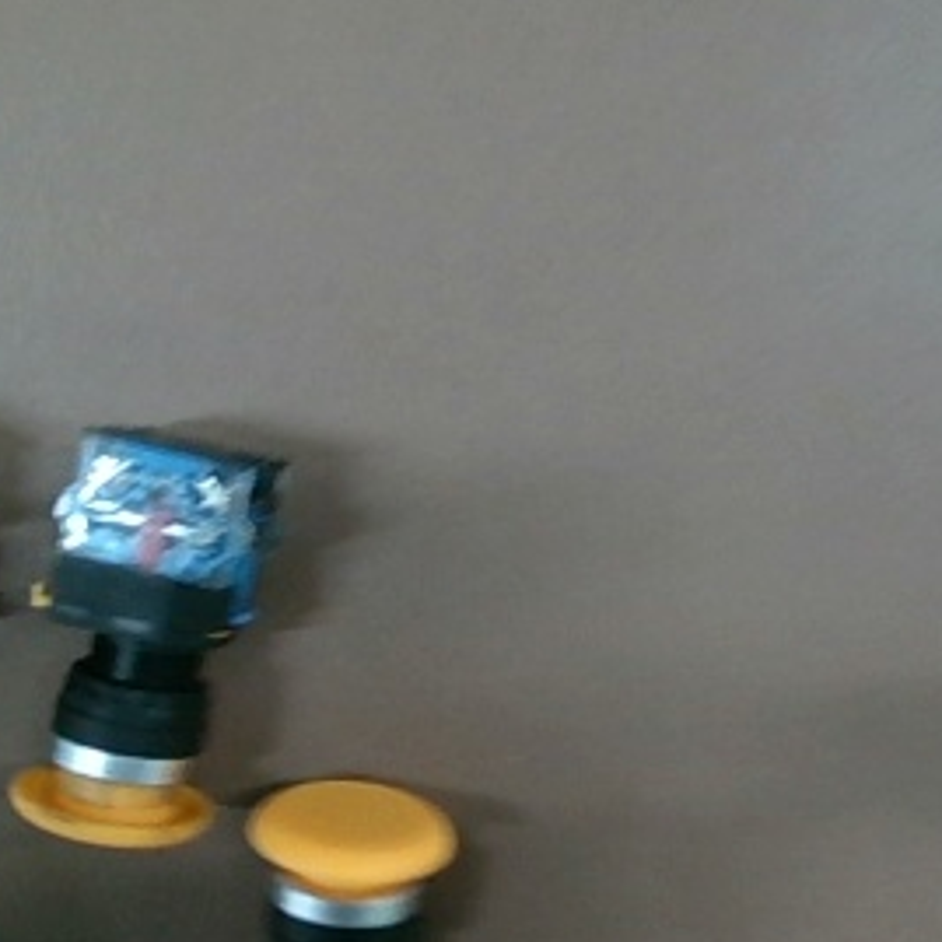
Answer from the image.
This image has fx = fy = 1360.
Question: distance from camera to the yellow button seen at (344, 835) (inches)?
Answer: About 10.5 inches

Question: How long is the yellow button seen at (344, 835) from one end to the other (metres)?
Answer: About 0.040 metres

